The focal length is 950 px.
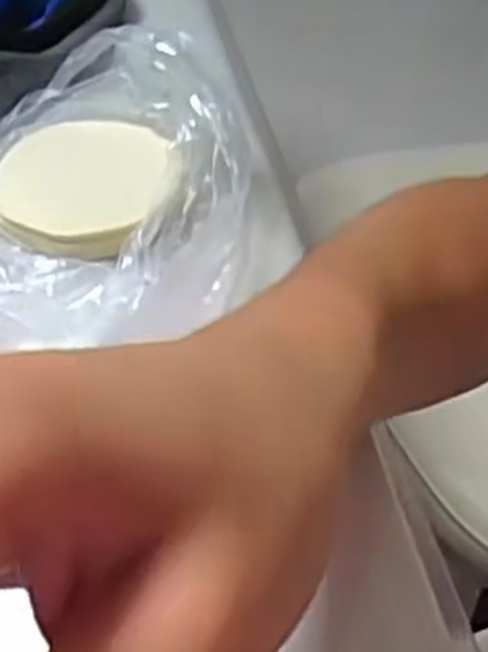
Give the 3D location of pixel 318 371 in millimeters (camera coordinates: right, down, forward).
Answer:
(15, 9, 198)

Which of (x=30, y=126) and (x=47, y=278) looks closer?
(x=47, y=278)

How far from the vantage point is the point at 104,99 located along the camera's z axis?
426 millimetres

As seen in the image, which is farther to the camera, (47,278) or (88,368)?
(47,278)

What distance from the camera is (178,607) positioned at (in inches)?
5.46

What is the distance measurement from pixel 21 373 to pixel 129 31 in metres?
0.305

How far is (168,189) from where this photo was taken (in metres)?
0.395

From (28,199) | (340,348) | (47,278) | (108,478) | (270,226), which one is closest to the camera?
(108,478)

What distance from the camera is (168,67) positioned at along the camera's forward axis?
40.4 centimetres

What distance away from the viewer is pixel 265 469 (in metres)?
0.154

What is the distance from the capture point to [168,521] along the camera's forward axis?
0.464 feet

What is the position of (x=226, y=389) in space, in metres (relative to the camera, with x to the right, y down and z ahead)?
(-0.003, 0.011, 0.170)

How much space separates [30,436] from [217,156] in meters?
0.279

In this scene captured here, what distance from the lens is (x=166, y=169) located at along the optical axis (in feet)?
1.299

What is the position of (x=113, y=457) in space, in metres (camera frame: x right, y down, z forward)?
(-0.019, 0.019, 0.137)

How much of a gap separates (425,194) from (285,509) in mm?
235

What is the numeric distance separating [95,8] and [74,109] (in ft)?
0.343

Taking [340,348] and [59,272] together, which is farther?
[59,272]

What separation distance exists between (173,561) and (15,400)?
0.034 m

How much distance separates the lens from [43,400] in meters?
0.132

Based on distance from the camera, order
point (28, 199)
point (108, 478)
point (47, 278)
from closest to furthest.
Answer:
point (108, 478) < point (47, 278) < point (28, 199)

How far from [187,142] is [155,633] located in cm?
28.5

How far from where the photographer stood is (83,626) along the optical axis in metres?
0.140
